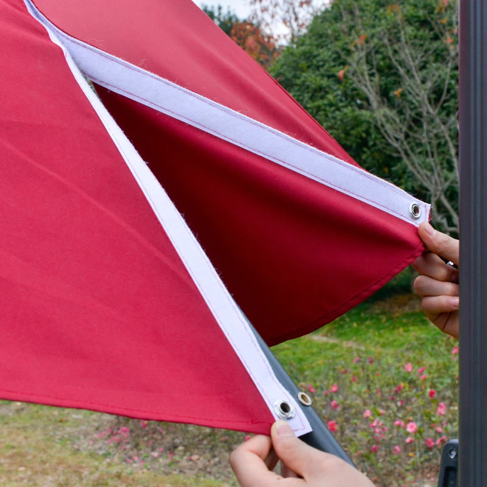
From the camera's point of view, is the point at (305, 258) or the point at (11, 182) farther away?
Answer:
The point at (305, 258)
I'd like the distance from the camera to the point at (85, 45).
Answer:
81.0 cm
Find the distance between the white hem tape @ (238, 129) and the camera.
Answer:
83.3 cm
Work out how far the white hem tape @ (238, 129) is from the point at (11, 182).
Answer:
21.4 cm
